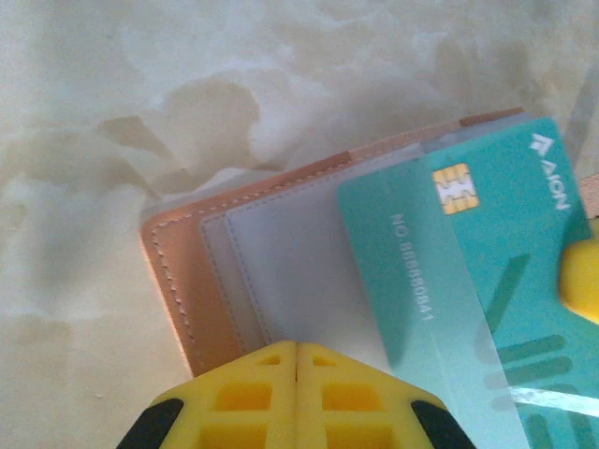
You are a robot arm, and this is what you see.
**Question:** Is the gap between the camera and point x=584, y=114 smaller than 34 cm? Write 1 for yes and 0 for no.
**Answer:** 1

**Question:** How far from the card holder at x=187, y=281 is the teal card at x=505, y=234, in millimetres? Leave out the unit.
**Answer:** 75

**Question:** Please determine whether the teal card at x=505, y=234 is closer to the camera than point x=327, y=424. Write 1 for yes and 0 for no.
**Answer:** 0

